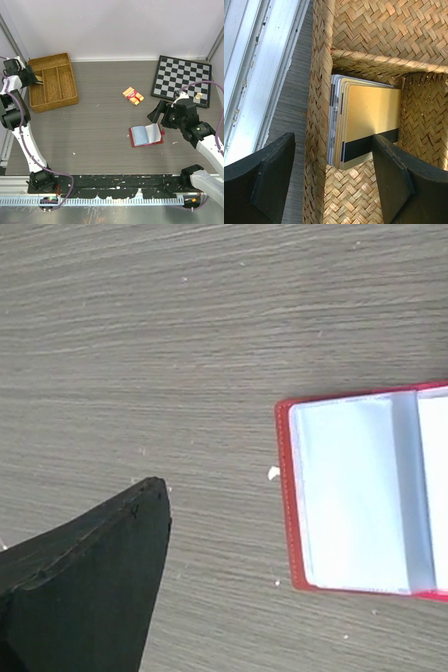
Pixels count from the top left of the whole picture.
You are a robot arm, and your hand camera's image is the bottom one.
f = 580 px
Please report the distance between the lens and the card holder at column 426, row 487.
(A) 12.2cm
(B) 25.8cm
(B)
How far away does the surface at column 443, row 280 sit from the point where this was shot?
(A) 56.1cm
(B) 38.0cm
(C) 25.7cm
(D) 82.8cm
(C)
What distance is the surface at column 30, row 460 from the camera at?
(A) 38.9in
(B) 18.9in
(B)
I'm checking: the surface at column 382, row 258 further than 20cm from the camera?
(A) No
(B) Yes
(B)
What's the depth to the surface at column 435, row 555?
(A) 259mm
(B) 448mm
(A)
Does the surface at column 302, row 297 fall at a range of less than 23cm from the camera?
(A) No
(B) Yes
(A)
